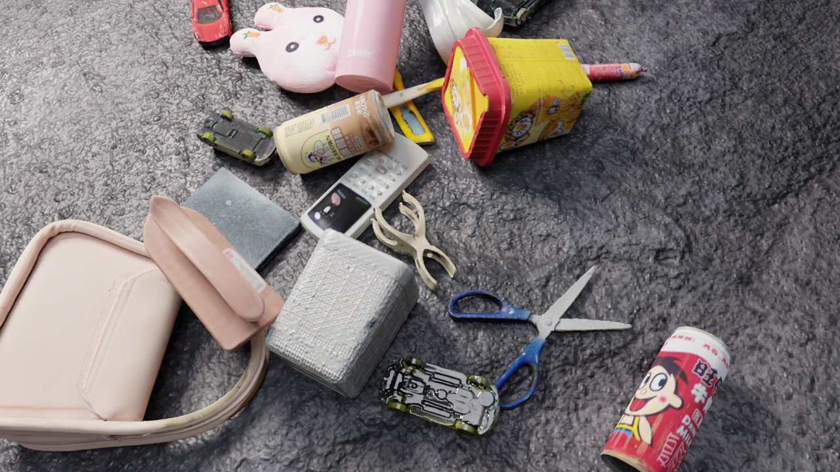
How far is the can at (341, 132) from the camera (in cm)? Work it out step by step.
Edge pixels: (278, 153), (388, 113)
Actual size across the view ≈ 12.3 cm
Size in pixels = √((388 − 278)² + (153 − 113)²) = 117 px
Focal length ≈ 600 px
Depth = focal length × actual size / size in pixels = 600 × 12.3 / 117 = 63.1 cm
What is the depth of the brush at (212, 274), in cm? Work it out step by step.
Edge pixels: (151, 197), (258, 332)
Actual size across the view ≈ 14.9 cm
Size in pixels = √((258 − 151)² + (332 − 197)²) = 172 px
Depth = focal length × actual size / size in pixels = 600 × 14.9 / 172 = 52.0 cm
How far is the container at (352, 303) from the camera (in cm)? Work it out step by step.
Edge pixels: (380, 250), (310, 377)
Actual size across the view ≈ 12.9 cm
Size in pixels = √((380 − 310)² + (377 − 250)²) = 145 px
Depth = focal length × actual size / size in pixels = 600 × 12.9 / 145 = 53.4 cm
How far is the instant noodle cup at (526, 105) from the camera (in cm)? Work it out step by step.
Edge pixels: (440, 96), (589, 95)
Actual size across the view ≈ 15.6 cm
Size in pixels = √((589 − 440)² + (96 − 95)²) = 149 px
Depth = focal length × actual size / size in pixels = 600 × 15.6 / 149 = 62.8 cm
